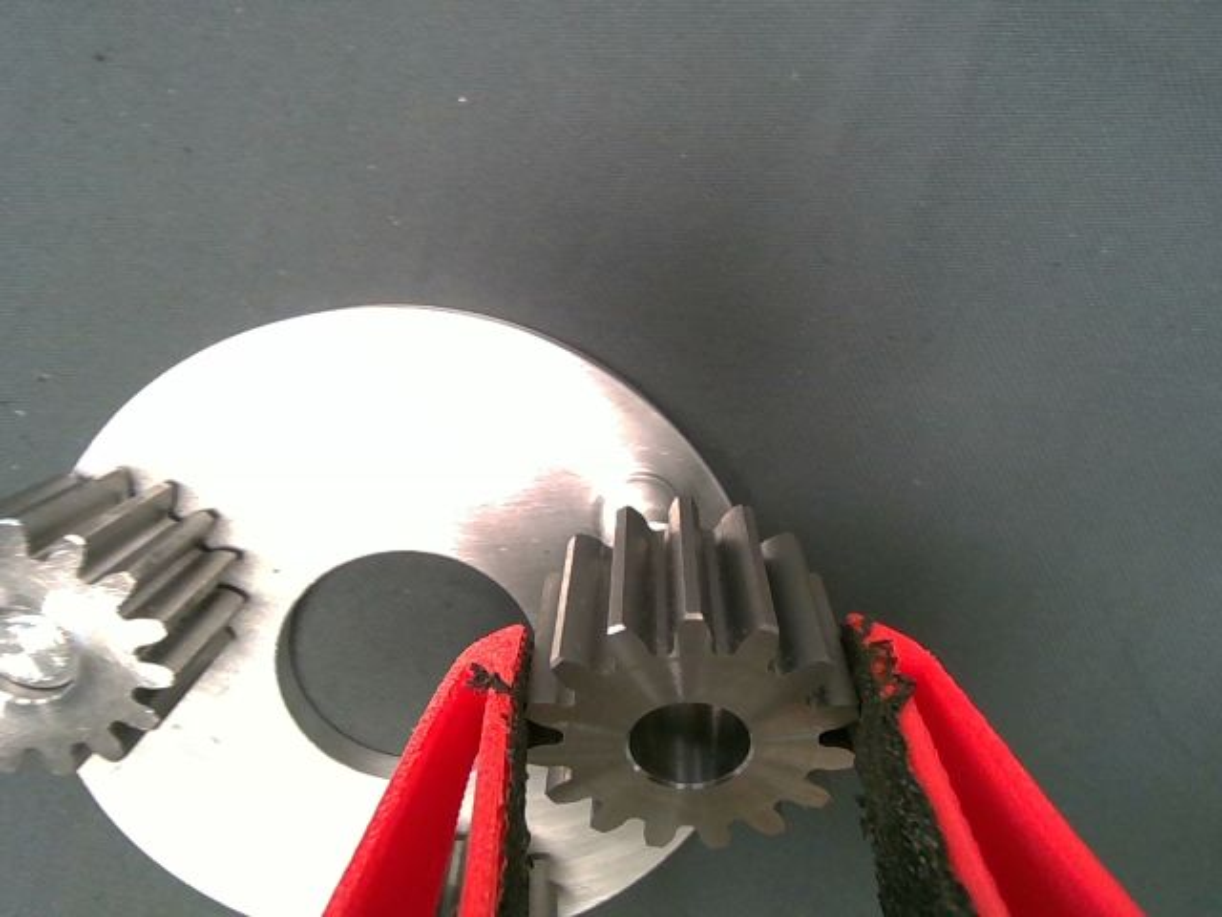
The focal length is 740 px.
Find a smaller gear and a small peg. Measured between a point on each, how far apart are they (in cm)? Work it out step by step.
Smaller gear: at (688, 696), depth ≈ 8.4 cm
Small peg: at (642, 490), depth ≈ 13.2 cm
Difference in the image plane ≈ 2.1 cm
Depth difference = 13.2 − 8.4 = 4.8 cm
Distance = √(difference in the image plane² + depth difference²) = √(2.1² + 4.8²) = 5.2 cm
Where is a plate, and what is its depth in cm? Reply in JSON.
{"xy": [421, 442], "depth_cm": 13.1}
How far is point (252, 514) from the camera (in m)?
0.13
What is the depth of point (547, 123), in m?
0.13
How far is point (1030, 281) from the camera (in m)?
0.14
